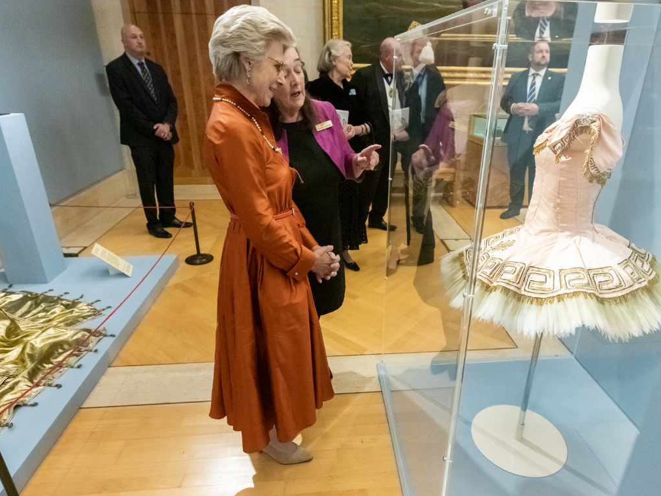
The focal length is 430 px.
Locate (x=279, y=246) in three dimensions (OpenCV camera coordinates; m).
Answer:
(-0.17, 0.00, 1.42)

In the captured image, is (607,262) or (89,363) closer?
(607,262)

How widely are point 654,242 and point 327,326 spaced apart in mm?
1908

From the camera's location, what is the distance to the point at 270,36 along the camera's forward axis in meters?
1.28

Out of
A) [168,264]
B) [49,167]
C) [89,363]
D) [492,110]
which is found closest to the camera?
[492,110]

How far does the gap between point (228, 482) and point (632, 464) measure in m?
1.46

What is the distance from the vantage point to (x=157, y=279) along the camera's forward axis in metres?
3.30

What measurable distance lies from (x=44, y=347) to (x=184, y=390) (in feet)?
2.65

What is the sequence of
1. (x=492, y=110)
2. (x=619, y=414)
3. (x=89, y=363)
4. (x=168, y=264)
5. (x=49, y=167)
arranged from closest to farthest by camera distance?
(x=492, y=110)
(x=619, y=414)
(x=89, y=363)
(x=168, y=264)
(x=49, y=167)

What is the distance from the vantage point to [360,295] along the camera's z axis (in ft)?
10.6

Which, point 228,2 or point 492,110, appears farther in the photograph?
point 228,2

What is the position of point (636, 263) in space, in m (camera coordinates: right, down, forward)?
(1.00, 0.05, 1.39)

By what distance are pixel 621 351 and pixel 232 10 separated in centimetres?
197

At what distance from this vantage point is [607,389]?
1.99 m

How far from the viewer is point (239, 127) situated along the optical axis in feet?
4.20

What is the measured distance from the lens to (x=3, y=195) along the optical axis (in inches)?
114

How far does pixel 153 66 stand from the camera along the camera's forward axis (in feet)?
13.9

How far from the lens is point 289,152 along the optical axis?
1.56 meters

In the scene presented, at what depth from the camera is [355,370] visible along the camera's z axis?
2482 mm

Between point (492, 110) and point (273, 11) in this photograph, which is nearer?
point (492, 110)

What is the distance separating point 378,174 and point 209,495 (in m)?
2.46

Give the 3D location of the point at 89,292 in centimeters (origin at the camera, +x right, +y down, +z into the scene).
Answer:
(-169, 31, 306)

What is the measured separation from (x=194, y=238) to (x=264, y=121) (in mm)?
3133
